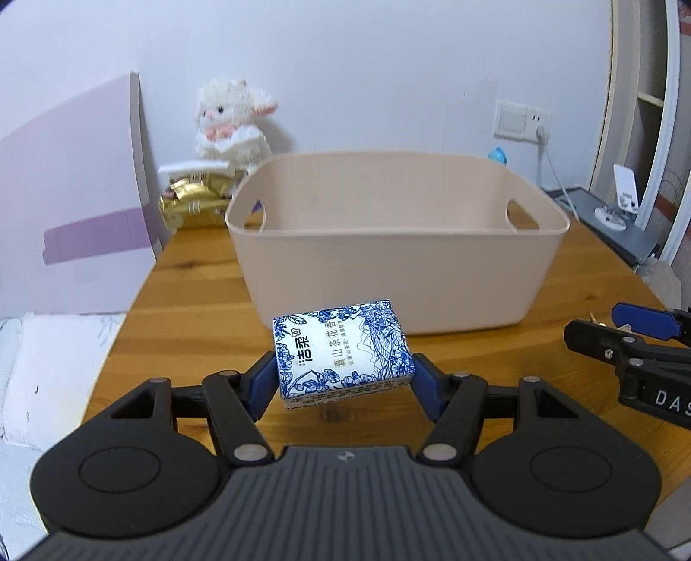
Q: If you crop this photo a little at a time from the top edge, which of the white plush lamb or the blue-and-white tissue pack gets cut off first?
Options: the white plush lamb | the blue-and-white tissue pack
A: the white plush lamb
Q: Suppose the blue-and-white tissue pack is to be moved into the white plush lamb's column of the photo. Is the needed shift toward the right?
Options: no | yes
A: no
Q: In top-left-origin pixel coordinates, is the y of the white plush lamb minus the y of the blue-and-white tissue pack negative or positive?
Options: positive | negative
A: negative
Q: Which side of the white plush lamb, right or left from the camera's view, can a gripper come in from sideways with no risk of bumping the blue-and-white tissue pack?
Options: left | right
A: left
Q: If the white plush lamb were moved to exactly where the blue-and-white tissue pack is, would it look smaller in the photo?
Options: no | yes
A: no
